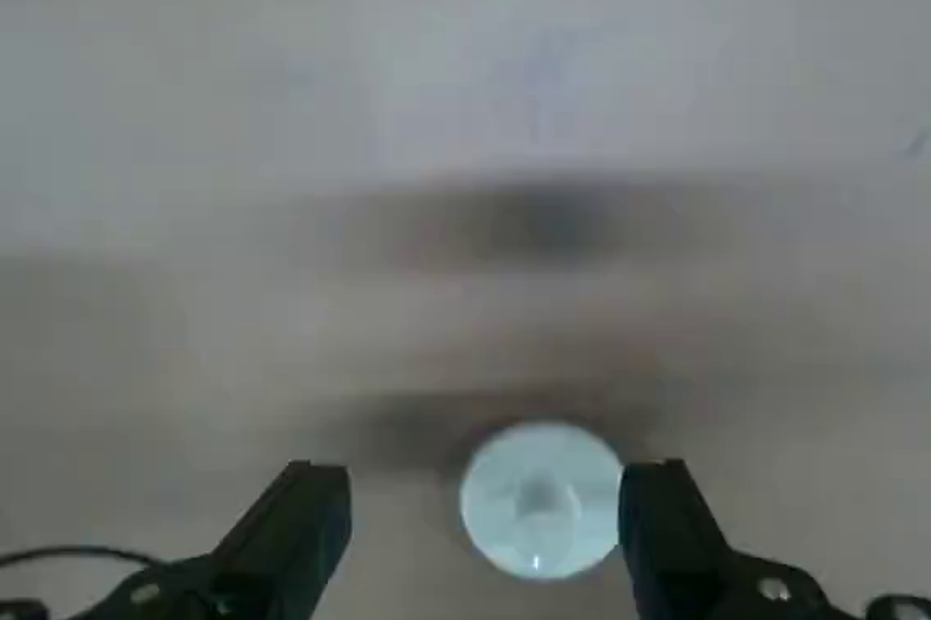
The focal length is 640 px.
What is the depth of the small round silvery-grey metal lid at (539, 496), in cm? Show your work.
Actual size ≈ 5.7 cm
Edge pixels: (534, 578), (545, 422)
Apparent size = sqrt((545 - 534)^2 + (578 - 422)^2) = 156 px
Distance from the camera = focal length * actual size / apparent size = 640 * 5.7 / 156 = 23.4 cm
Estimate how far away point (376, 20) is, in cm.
20.2
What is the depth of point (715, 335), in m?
0.222
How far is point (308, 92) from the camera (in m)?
0.207
